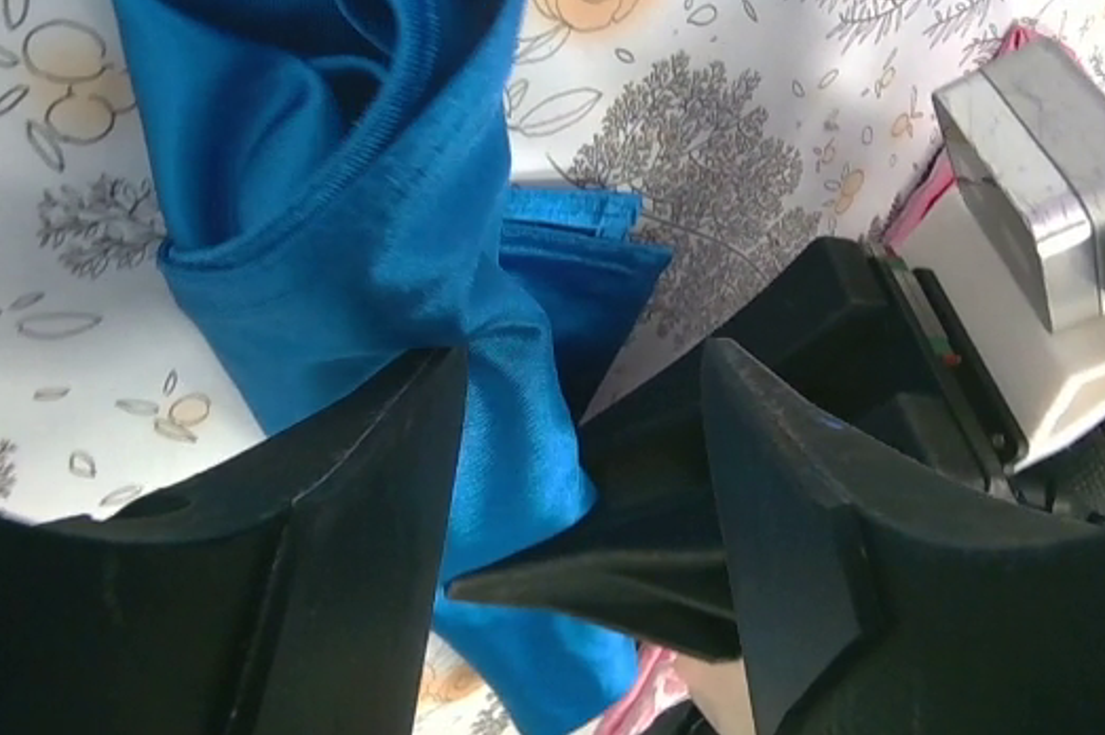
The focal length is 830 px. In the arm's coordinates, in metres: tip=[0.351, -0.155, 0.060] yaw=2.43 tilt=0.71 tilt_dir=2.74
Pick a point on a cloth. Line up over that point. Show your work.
Cloth: pixel (292, 233)
Going straight down, the gripper lands at: (530, 308)
Gap right in the image ~ -0.039 m
Gap up in the image ~ 0.036 m
Image right, in the arm's axes = (cos(yaw), sin(yaw)) = (cos(2.43), sin(2.43)) = (-0.757, 0.653)
Image up, in the arm's axes = (-sin(yaw), cos(yaw)) = (-0.653, -0.757)
Move = gap right * image right + gap up * image up = -0.039 * (-0.757, 0.653) + 0.036 * (-0.653, -0.757) = (0.006, -0.053) m
Target = tip + move = (0.351, -0.155) + (0.006, -0.053) = (0.357, -0.208) m
Distance to move = sqrt(0.006**2 + (-0.053)**2) = 0.053 m
Lined up already (within 0.02 m)? 0.053 >= 0.02, so no
